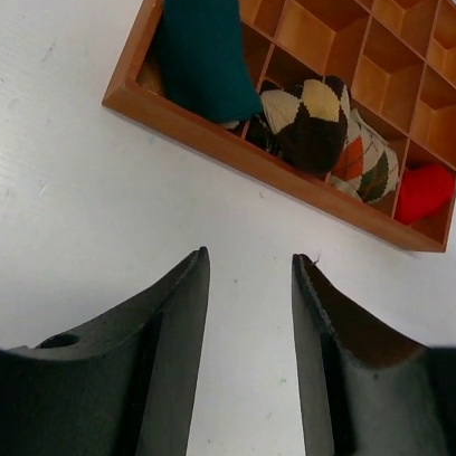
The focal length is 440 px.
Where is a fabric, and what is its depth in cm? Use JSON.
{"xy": [199, 36], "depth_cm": 27.2}
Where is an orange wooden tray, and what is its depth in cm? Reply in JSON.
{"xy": [347, 8], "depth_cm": 39.7}
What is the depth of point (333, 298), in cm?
10.3
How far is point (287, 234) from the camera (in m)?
0.389
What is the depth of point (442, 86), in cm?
46.8
